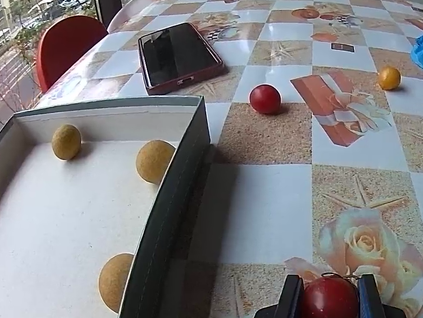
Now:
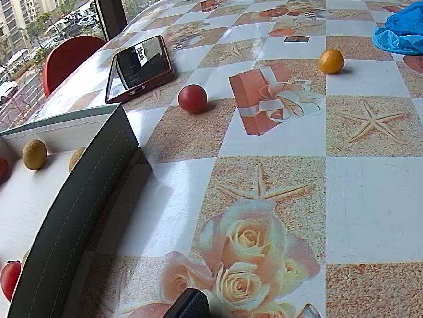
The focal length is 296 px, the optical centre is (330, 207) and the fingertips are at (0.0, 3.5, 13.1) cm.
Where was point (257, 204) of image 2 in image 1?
[366, 213]
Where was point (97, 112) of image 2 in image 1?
[158, 102]
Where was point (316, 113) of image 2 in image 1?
[388, 129]
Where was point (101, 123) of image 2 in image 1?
[179, 115]
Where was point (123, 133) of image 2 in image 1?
[204, 127]
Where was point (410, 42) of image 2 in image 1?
out of view
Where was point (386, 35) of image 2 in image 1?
out of view
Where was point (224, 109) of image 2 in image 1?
[300, 114]
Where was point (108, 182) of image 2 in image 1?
[190, 182]
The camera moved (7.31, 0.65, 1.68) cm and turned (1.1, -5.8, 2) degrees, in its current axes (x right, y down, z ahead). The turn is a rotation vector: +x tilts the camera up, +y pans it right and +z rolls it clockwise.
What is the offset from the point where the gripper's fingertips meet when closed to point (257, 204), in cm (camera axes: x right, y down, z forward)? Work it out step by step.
In image 1: (366, 213)
Lens distortion: small
Corrected for the turn = (366, 213) rotated by (-1.1, 5.8, -2) degrees = (397, 217)
Shift in x = 397 − 257 = 140 px
Pixels from centre = 397 − 330 = 67 px
Depth = (focal length × move right − pixels from centre × move ahead) / shift = (296 × 7.31 − 67 × 1.68) / 140 = (2163.76 − 112.56) / 140 = 2051.2 / 140 = 14.7 cm
Right of the camera = (x − centre x) × depth / focal length = (257 − 330) × 14.7 / 296 = -3.6 cm
Down from the camera = (y − centre y) × depth / focal length = (204 − 207) × 14.7 / 296 = -0.1 cm
Offset = (right, down, depth) − fingertips = (-3.6, -0.1, 14.7) − (0.0, 3.5, 13.1) = (-3.6, -3.6, 1.6) cm
Between the fingers? no
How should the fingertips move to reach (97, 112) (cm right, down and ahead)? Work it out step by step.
In image 1: (158, 102)
Lens distortion: too large to triangulate
Estimated depth ≈ 15.1 cm
Right of the camera ≈ -16.3 cm
Down from the camera ≈ -6.6 cm
Offset = (right, down, depth) − fingertips = (-16.3, -6.6, 15.1) − (0.0, 3.5, 13.1) = (-16.3, -10.1, 2.0) cm
Between the fingers? no
